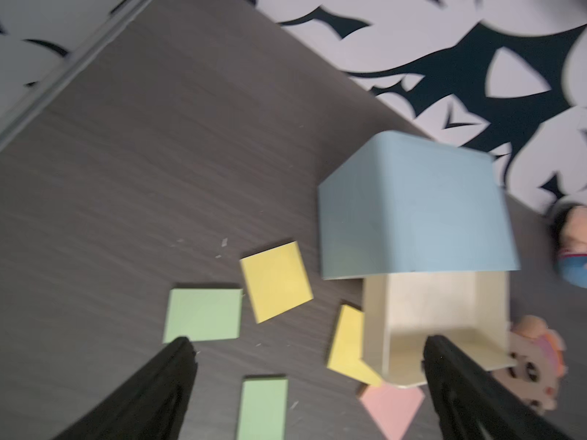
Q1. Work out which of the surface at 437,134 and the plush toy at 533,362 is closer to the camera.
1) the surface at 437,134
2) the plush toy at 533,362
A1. 2

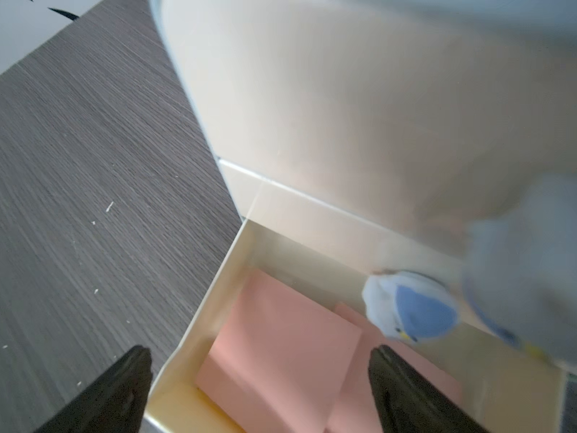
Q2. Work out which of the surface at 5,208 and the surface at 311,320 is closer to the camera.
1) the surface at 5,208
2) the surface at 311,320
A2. 2

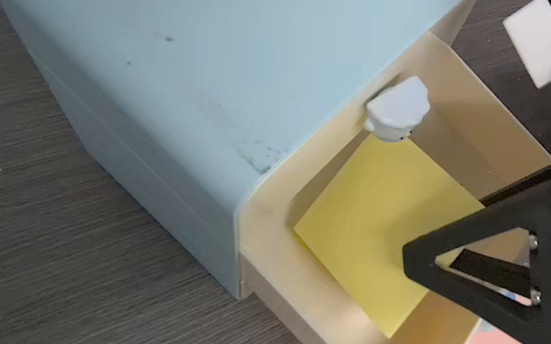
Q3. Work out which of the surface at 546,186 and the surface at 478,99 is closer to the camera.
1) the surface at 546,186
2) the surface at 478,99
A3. 1

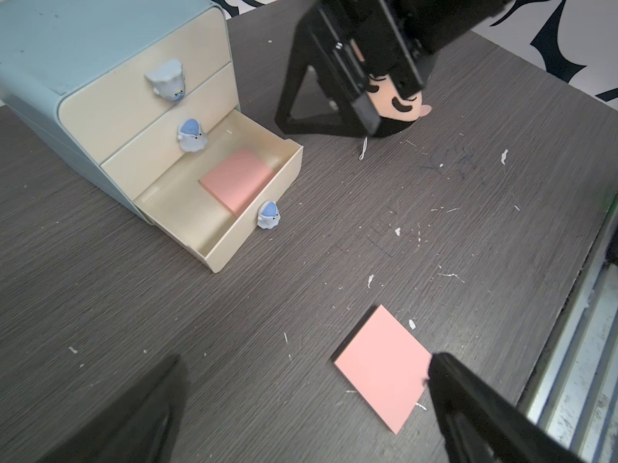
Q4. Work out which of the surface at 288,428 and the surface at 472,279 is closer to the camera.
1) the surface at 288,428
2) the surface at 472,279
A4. 1

